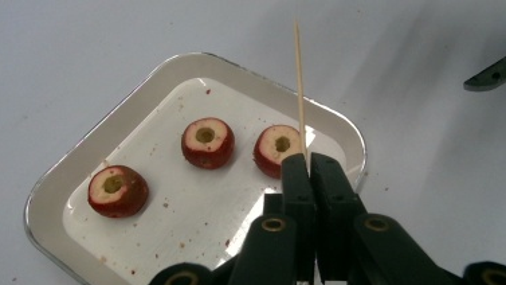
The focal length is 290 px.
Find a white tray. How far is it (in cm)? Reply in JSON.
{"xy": [188, 227], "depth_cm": 16.4}
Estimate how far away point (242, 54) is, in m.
0.229
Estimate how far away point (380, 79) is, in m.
0.217
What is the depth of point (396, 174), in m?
0.182
